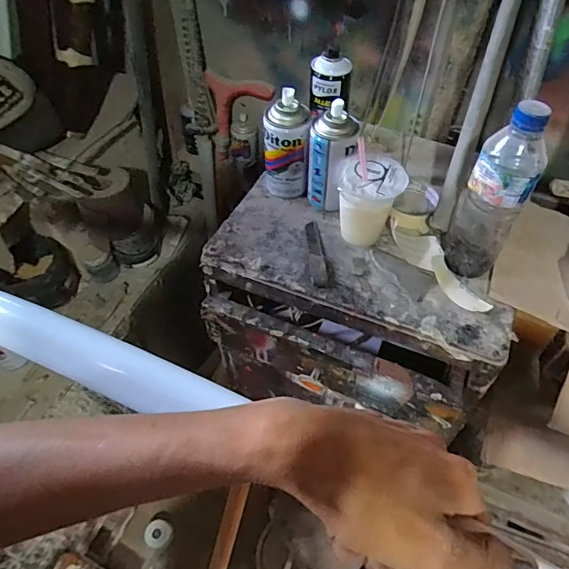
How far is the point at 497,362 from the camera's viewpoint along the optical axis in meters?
0.51

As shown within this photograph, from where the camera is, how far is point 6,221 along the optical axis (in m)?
0.88

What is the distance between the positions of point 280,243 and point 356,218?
11.1 centimetres

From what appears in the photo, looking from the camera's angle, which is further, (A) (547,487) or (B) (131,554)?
(B) (131,554)

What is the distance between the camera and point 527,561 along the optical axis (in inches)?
8.41

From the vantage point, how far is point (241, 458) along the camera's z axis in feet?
0.65

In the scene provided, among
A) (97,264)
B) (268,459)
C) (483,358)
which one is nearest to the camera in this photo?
(268,459)

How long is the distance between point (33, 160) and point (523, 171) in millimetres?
891

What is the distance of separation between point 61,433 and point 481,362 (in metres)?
0.44

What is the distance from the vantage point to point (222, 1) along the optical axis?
0.94 metres

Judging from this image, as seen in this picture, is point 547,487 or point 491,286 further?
point 547,487

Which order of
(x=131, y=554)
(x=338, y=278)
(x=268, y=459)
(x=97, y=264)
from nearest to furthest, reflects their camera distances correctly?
(x=268, y=459) < (x=338, y=278) < (x=97, y=264) < (x=131, y=554)

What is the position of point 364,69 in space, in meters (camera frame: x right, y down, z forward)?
(0.165, -0.443, 0.899)

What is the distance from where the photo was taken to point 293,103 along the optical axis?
0.58 m

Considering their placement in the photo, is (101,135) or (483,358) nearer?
(483,358)

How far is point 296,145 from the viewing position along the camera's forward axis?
0.60 metres

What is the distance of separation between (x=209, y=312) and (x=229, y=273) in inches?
2.33

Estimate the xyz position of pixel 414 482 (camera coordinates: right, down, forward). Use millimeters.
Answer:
(58, 88, 204)

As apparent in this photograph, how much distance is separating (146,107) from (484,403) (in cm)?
93.1

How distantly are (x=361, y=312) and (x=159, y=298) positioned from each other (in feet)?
2.33

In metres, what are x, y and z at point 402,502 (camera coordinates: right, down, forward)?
(0.050, 0.092, 0.196)

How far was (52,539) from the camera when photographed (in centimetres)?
110.4

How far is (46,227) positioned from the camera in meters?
0.96
